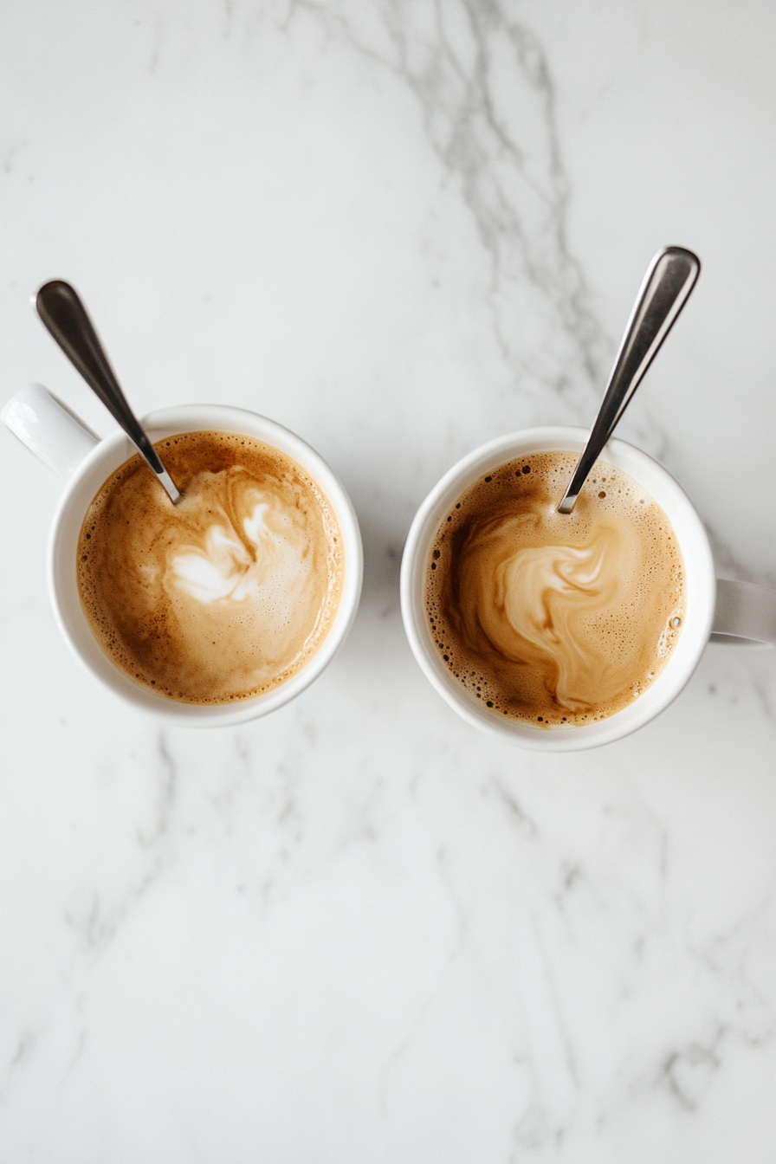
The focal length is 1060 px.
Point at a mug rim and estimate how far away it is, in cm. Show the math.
Pixel: (687, 547)
Opposite edges: (430, 491), (687, 682)
Size in pixels = √((687 - 430)² + (682 - 491)²) = 320 px
True size ≈ 9.0 cm
Depth = focal length × true size / size in pixels = 1060 × 9.0 / 320 = 29.8 cm
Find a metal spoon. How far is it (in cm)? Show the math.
Pixel: (639, 349)
Opposite edges: (562, 513), (683, 247)
Size in pixels = √((683 - 562)² + (513 - 247)²) = 292 px
True size ≈ 7.1 cm
Depth = focal length × true size / size in pixels = 1060 × 7.1 / 292 = 25.8 cm
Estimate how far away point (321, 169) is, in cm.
35.6
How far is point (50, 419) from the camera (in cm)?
30.8
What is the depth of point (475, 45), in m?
0.35
